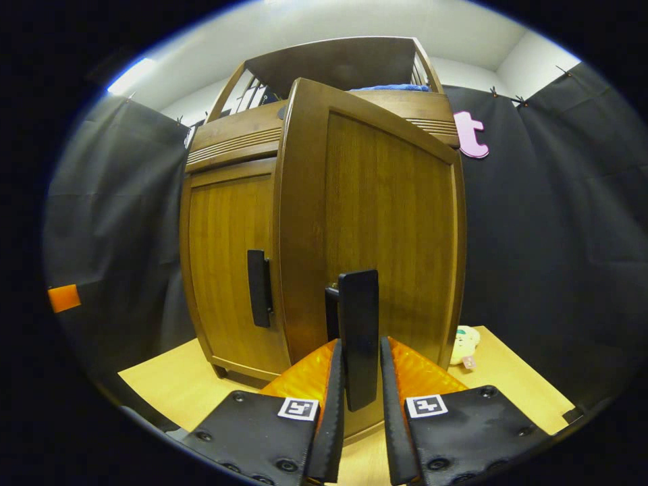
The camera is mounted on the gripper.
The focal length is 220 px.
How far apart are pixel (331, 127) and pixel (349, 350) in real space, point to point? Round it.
20 cm
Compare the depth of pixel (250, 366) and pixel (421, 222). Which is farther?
pixel (250, 366)
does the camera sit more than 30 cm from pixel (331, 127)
no
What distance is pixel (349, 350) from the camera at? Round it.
13 cm
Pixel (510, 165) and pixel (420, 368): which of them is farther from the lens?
pixel (510, 165)
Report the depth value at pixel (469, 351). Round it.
51 cm
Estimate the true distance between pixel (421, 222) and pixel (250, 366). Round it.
49 cm
